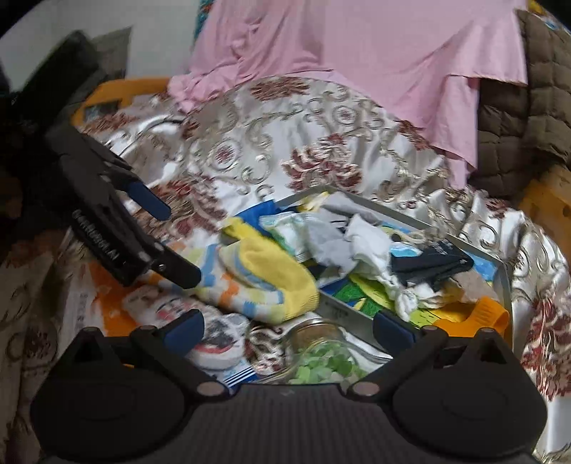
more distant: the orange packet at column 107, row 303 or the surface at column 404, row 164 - the surface at column 404, row 164
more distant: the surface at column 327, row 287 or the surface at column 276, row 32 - the surface at column 276, row 32
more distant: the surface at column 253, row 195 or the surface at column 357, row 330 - the surface at column 253, row 195
